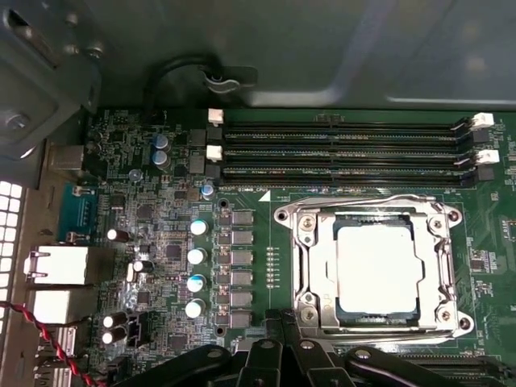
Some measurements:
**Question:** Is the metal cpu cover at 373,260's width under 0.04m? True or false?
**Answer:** false

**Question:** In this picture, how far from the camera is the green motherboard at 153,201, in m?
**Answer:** I'd estimate 0.175m.

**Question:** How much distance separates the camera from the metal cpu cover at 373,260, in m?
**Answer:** I'd say 0.162m.

